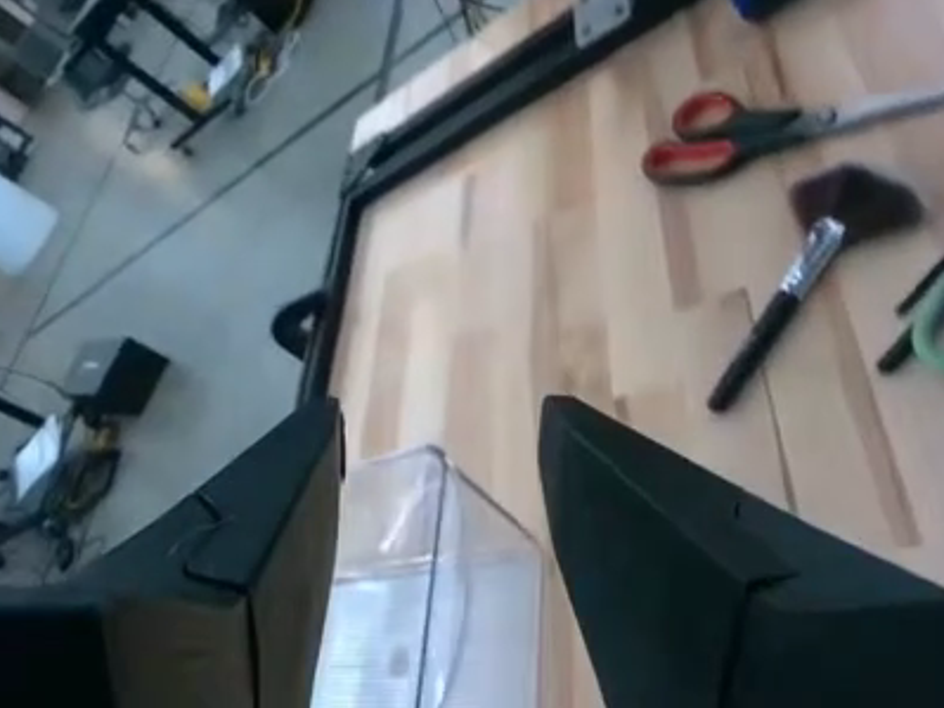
[request] Is the fan-headed brush at pixel (822, 249) positioned to the left or right of the gripper in this frame?
[reply] right
[request] how much further forward from fingertips to the fan-headed brush at pixel (822, 249)
I need it in centimeters. No need to be exact.
[reply] 28
